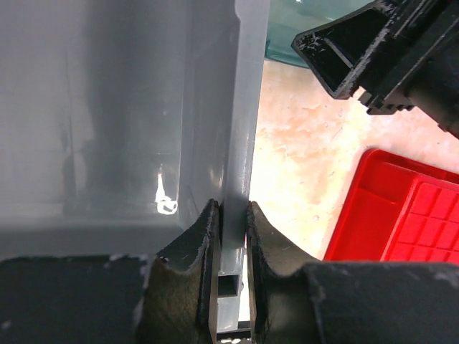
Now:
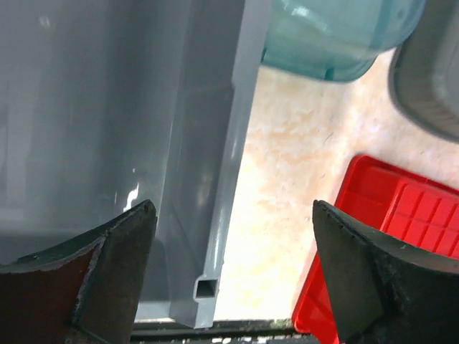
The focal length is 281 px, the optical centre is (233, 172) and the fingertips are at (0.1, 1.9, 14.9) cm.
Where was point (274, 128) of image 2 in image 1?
[279, 126]
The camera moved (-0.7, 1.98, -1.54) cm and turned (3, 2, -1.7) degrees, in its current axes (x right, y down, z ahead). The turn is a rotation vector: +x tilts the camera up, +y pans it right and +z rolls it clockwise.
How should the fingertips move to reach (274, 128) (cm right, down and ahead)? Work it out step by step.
Same point in image 1: (279, 126)
Lens distortion: small
With the camera's turn undone = (279, 126) rotated by (-3, -2, 1.7) degrees = (270, 142)
Shift in y = 142 − 128 = 14 px
Pixels from centre = 142 − 172 = -30 px
Depth = (focal length × move down − pixels from centre × move ahead) / shift = (281 × 1.98 − (-30) × (-1.54)) / 14 = (556.38 − 46.2) / 14 = 510.18 / 14 = 36.4 cm
Right of the camera = (x − centre x) × depth / focal length = (274 − 233) × 36.4 / 281 = 5.3 cm
Down from the camera = (y − centre y) × depth / focal length = (128 − 172) × 36.4 / 281 = -5.7 cm
Offset = (right, down, depth) − fingertips = (5.3, -5.7, 36.4) − (0.1, 1.9, 14.9) = (5.2, -7.6, 21.5) cm
Would closing now pinch that exact spot? no
